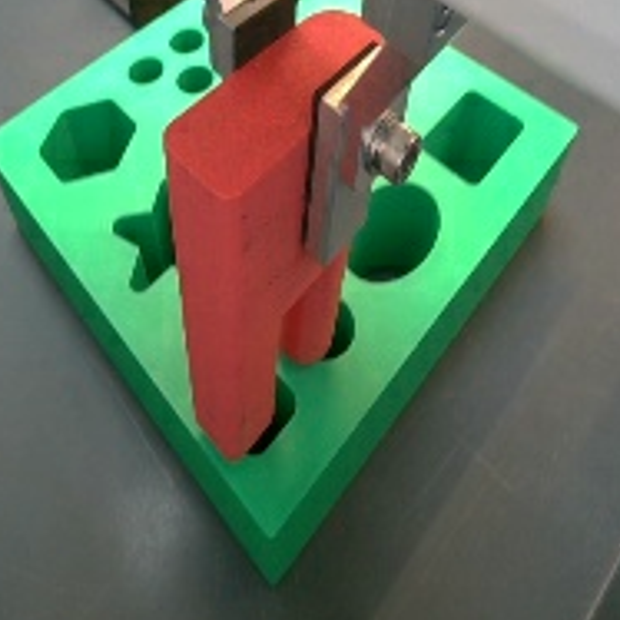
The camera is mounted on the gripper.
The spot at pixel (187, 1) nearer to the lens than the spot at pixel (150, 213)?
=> no
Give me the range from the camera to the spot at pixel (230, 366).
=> I'd say 0.150 m.
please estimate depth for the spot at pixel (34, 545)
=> Estimated at 0.221 m.
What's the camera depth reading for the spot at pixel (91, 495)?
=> It's about 0.233 m away.
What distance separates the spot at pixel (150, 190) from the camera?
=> Roughly 0.254 m.
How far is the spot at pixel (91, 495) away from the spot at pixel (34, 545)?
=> About 0.028 m apart.
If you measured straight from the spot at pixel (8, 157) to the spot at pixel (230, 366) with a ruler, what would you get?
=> It's about 0.191 m.
